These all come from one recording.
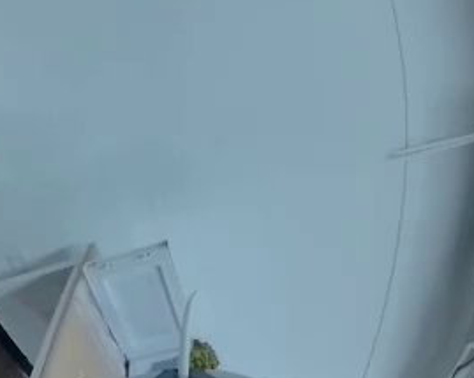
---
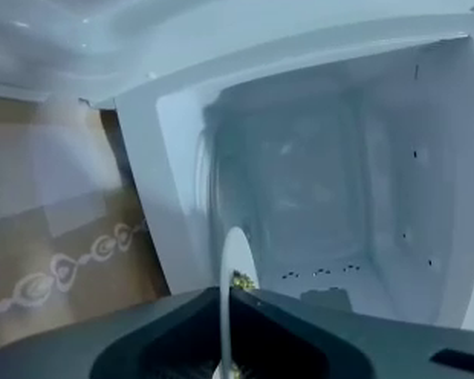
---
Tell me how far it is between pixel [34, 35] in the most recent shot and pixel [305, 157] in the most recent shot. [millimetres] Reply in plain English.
Straight-line distance, pixel [34, 35] in the most recent shot to pixel [305, 157] in the most recent shot: 345 mm.

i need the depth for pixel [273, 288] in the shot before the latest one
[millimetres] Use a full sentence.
Pixel [273, 288] in the shot before the latest one lies at roughly 1172 mm from the camera.

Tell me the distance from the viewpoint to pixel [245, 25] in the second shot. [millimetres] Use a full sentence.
Along the camera's viewing axis, pixel [245, 25] in the second shot is 77 mm out.

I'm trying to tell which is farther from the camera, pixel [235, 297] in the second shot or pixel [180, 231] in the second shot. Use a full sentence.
Of pixel [235, 297] in the second shot and pixel [180, 231] in the second shot, the camera is farther from pixel [180, 231] in the second shot.

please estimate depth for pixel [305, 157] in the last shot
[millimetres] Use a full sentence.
Along the camera's viewing axis, pixel [305, 157] in the last shot is 349 mm out.

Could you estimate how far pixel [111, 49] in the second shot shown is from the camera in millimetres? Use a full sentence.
From where the picture was taken, pixel [111, 49] in the second shot shown is about 71 mm away.

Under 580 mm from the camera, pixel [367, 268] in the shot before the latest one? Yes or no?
no

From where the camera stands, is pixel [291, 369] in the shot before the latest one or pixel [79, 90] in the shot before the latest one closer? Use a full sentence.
Of the two, pixel [291, 369] in the shot before the latest one and pixel [79, 90] in the shot before the latest one, the one nearest the camera is pixel [79, 90] in the shot before the latest one.

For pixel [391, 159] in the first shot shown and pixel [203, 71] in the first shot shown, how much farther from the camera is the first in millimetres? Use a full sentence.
From the viewpoint, pixel [391, 159] in the first shot shown is farther than pixel [203, 71] in the first shot shown by approximately 322 mm.

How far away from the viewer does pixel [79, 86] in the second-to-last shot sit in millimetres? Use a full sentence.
From where the picture was taken, pixel [79, 86] in the second-to-last shot is about 746 mm away.

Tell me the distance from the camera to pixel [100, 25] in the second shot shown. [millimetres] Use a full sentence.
The image puts pixel [100, 25] in the second shot shown at a depth of 58 mm.

